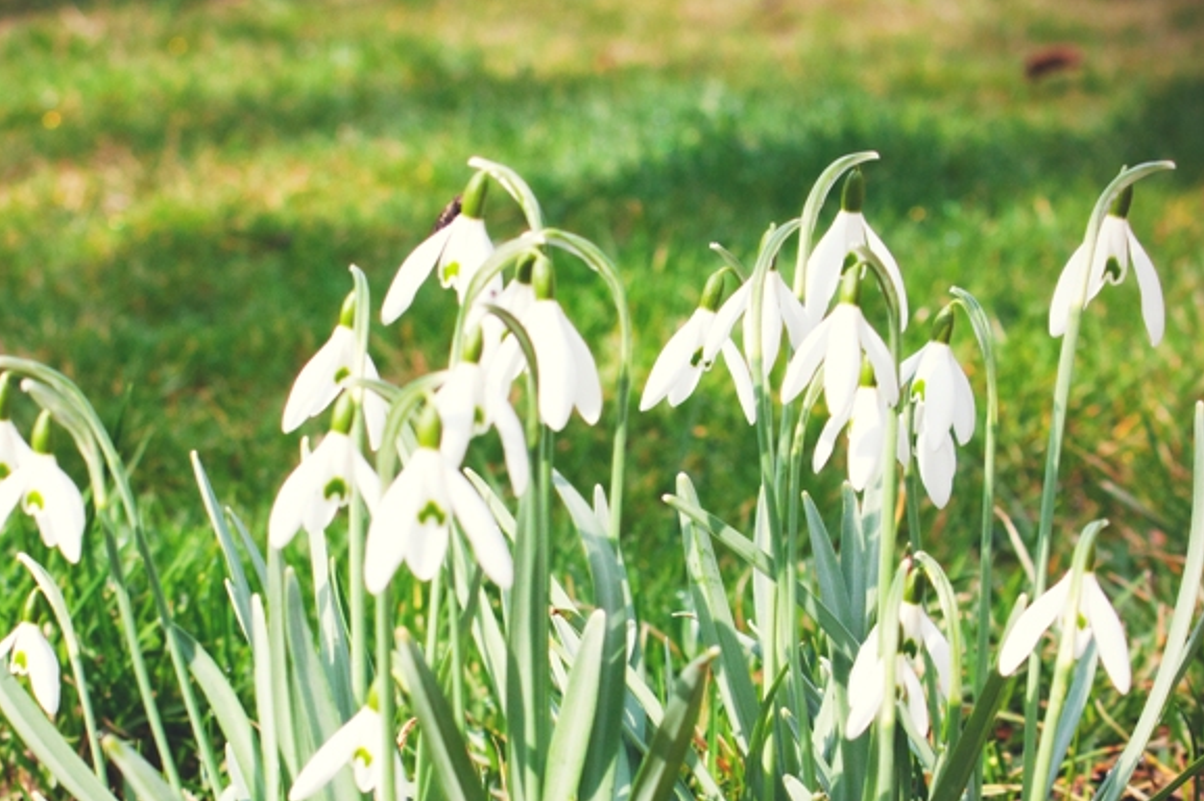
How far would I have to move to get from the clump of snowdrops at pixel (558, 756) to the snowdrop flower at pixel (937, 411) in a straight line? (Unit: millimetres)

76

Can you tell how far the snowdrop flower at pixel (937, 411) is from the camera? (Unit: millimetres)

333

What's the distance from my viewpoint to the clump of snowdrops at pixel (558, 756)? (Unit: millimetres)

340

